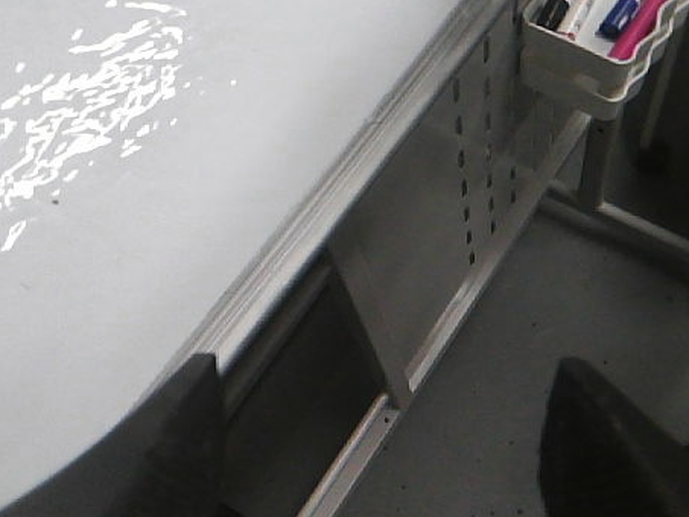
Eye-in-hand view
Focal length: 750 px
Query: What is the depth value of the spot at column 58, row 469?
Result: ~0.271 metres
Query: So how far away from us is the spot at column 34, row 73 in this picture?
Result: ~0.256 metres
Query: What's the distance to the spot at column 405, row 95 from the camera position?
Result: ~0.330 metres
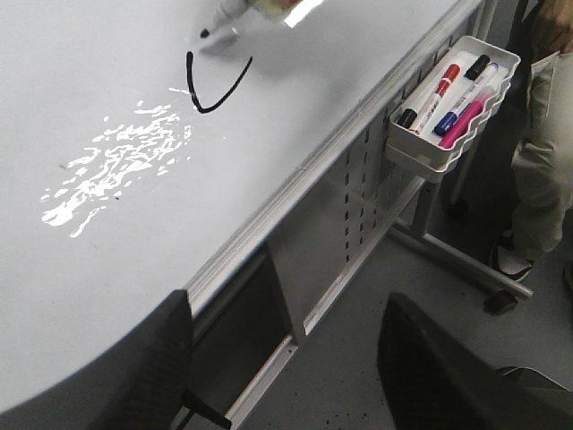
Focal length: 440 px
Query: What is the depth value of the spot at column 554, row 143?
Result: ~0.766 metres
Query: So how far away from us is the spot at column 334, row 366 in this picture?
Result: ~1.060 metres
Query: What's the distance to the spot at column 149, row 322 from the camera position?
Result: ~0.091 metres
